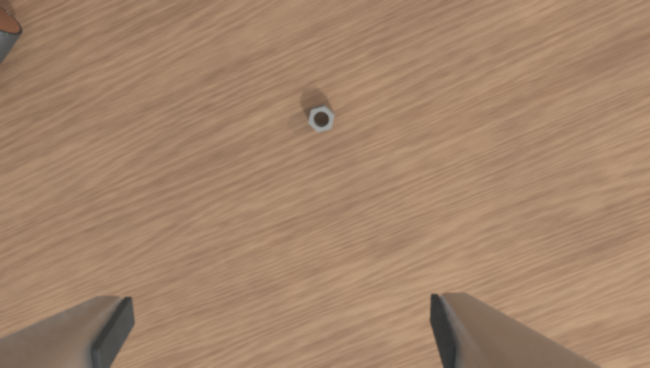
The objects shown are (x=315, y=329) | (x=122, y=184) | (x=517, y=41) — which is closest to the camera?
(x=517, y=41)

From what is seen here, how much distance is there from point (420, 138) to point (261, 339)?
157 mm

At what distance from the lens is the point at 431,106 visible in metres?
0.346

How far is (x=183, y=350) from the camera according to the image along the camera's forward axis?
1.303ft

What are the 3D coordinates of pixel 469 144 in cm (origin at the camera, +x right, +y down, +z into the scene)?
(8.0, -2.2, 35.3)

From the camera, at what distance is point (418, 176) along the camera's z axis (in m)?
0.359

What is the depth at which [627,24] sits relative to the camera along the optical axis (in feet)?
1.087

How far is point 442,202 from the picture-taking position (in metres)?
0.364

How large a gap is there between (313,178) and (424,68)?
0.280 feet

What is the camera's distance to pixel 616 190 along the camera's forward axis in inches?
14.19

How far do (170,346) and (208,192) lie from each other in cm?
10.6

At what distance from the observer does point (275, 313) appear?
1.273 feet

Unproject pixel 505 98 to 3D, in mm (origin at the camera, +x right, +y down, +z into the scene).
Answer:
(97, -46, 344)

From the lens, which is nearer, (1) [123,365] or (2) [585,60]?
(2) [585,60]

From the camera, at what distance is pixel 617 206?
14.31 inches

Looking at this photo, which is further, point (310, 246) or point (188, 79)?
point (310, 246)

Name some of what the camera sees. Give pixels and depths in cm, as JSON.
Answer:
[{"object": "nut", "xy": [318, 126], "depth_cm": 34.5}]

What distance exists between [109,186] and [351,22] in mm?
164
